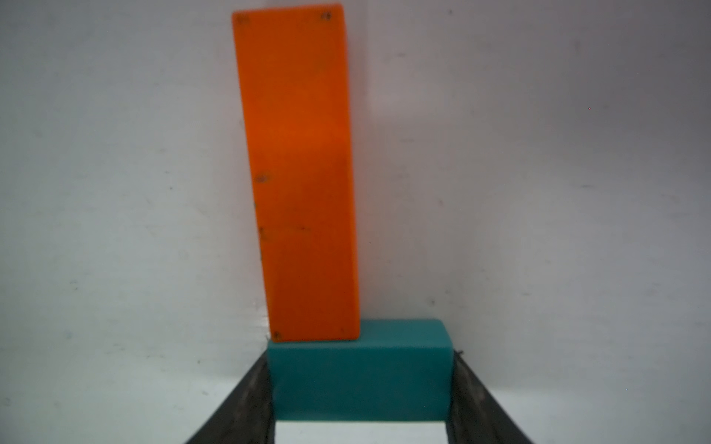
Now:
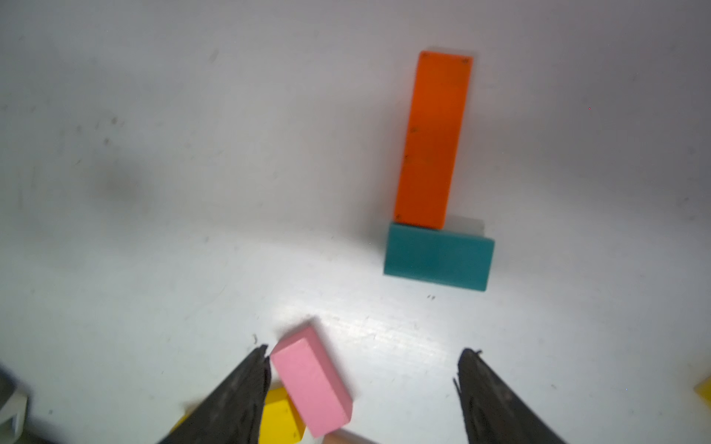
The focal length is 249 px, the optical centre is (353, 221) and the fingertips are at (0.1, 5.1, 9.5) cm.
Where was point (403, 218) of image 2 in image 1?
[286, 336]
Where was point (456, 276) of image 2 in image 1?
[393, 409]
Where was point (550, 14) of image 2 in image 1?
out of view
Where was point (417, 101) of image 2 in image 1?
[253, 122]
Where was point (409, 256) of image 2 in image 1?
[312, 395]
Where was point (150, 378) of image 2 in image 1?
out of view
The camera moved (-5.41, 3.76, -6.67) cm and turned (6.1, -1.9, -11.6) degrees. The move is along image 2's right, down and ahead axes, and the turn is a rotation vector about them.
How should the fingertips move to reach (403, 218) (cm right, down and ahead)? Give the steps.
In image 1: (286, 336)
Lens distortion: small
With the camera's turn undone = (286, 336) rotated by (-6.1, 1.9, 11.6) degrees = (266, 352)
Disparity in x = 266 − 403 = -137 px
Pixels from centre = 266 − 353 = -87 px
Depth = (focal length × move right − pixels from centre × move ahead) ÷ disparity = (249 × (-5.41) − (-87) × (-6.67)) ÷ (-137) = (-1347.09 − 580.29) ÷ (-137) = -1927.38 ÷ (-137) = 14.1 cm
Right of the camera = (x − centre x) × depth ÷ focal length = (403 − 353) × 14.1 ÷ 249 = 2.8 cm
Down from the camera = (y − centre y) × depth ÷ focal length = (218 − 221) × 14.1 ÷ 249 = -0.2 cm
Offset = (right, down, depth) − fingertips = (2.8, -0.2, 14.1) − (0.1, 5.1, 9.5) = (2.7, -5.3, 4.6) cm
Between the fingers? no
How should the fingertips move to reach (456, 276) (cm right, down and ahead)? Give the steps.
In image 1: (393, 409)
Lens distortion: small
With the camera's turn undone = (393, 409) rotated by (-6.1, 1.9, 11.6) degrees = (360, 461)
Disparity in y = 461 − 276 = 185 px
Pixels from centre = 461 − 221 = 240 px
Depth = (focal length × move down − pixels from centre × move ahead) ÷ disparity = (249 × 3.76 − 240 × (-6.67)) ÷ 185 = (936.24 − (-1600.8)) ÷ 185 = 2537.04 ÷ 185 = 13.7 cm
Right of the camera ≈ 5.6 cm
Down from the camera ≈ 2.8 cm
Offset = (right, down, depth) − fingertips = (5.6, 2.8, 13.7) − (0.1, 5.1, 9.5) = (5.5, -2.3, 4.2) cm
Between the fingers? no
